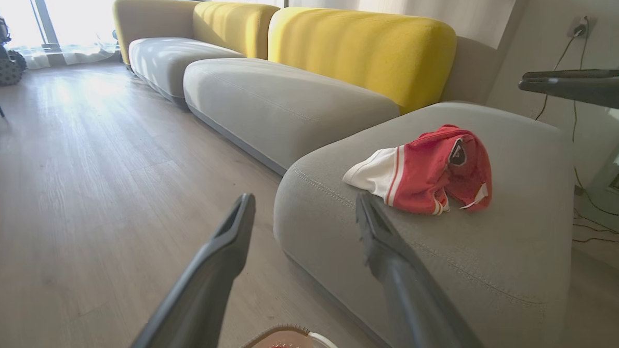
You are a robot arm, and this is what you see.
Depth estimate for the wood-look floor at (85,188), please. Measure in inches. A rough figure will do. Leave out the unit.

38

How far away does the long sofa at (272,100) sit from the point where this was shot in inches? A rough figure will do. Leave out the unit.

38

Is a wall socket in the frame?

Yep

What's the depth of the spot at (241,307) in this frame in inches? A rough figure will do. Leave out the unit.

25

